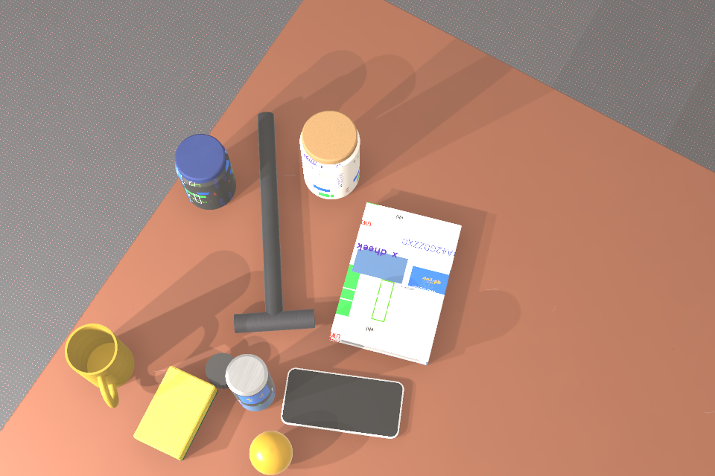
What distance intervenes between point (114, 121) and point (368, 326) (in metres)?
1.284

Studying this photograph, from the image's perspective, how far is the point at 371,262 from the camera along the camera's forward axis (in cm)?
142.0

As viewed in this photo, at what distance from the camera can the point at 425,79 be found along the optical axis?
1.533 meters

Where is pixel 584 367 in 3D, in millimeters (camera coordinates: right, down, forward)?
(312, 178, 1396)

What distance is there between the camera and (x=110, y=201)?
7.832 feet

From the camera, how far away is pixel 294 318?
1389mm

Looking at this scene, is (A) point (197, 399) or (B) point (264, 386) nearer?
(B) point (264, 386)

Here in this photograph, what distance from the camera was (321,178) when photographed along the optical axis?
139.2cm

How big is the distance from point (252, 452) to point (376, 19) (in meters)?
0.685

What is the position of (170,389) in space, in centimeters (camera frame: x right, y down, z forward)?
(-24.9, 20.2, 135.2)

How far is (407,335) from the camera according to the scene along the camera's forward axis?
1.387 meters

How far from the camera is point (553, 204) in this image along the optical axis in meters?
1.471

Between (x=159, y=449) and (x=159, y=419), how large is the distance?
0.040 metres

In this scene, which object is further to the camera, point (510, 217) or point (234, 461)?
point (510, 217)

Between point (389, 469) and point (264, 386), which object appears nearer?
point (264, 386)

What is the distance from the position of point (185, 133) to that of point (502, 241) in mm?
1195

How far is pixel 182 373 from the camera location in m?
1.359
